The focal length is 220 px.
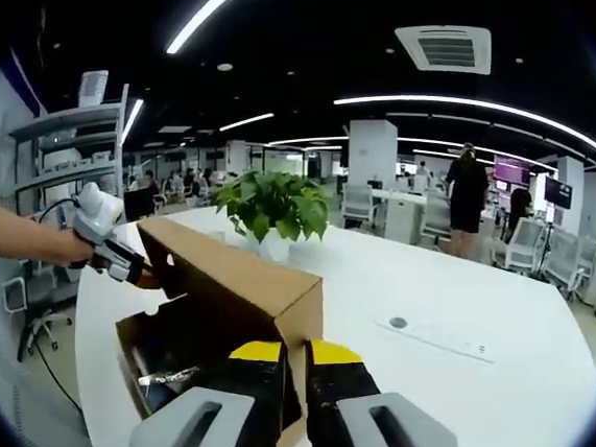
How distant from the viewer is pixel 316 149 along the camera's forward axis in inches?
214.92

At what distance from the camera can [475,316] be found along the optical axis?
1.273 ft

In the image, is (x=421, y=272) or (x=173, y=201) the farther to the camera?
(x=173, y=201)

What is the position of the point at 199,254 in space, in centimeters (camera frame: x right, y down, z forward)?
(-7.6, 2.3, 15.9)

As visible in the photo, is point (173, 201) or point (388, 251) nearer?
point (388, 251)

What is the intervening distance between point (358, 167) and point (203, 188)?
3.969 metres

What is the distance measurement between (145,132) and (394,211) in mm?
6055

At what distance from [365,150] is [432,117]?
1.978 m

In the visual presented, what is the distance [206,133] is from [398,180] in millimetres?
5317

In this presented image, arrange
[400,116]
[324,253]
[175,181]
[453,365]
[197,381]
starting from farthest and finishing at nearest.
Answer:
[175,181]
[400,116]
[324,253]
[453,365]
[197,381]

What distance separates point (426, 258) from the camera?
77.6 cm

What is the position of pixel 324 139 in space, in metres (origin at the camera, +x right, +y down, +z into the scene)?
(0.668, -2.149, 5.330)

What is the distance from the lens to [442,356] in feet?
0.971

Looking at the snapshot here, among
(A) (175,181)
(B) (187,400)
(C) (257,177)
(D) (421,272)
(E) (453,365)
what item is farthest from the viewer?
(A) (175,181)

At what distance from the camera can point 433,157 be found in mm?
5128

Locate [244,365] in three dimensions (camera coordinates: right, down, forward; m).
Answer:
(-0.021, 0.056, 0.073)

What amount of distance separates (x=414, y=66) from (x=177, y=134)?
577.8cm

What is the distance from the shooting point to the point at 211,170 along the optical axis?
220.62 inches

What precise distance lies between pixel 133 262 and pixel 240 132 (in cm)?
602.7

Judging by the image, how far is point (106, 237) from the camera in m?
0.249

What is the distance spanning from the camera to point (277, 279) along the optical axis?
4.62 inches

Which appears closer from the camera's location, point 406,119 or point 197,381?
point 197,381

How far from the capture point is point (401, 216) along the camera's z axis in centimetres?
282.5
